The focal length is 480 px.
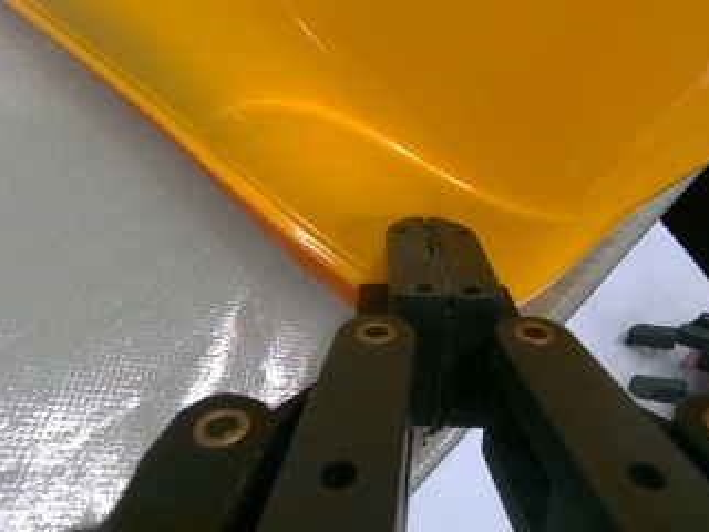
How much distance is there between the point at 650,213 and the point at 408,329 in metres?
0.14

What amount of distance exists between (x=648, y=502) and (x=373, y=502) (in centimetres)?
2.7

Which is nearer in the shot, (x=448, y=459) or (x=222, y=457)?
(x=222, y=457)

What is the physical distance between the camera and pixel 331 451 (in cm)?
5.5

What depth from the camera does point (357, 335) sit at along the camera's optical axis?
0.256 ft

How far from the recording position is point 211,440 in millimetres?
60

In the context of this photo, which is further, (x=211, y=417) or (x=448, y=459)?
(x=448, y=459)

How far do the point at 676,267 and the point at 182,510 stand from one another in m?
0.57

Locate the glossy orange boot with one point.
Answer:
[504, 100]

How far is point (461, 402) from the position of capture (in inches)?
3.50

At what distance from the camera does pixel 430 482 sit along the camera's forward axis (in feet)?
1.01

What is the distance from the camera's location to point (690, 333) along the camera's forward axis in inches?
15.15

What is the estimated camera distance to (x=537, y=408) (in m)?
0.06

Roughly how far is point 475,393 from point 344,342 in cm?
2.9

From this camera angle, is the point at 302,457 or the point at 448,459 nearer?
the point at 302,457

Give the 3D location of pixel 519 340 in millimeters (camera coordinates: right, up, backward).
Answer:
(27, -12, -75)

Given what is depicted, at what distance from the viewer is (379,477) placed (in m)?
0.05

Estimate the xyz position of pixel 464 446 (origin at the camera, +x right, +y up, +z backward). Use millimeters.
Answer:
(76, -124, -323)
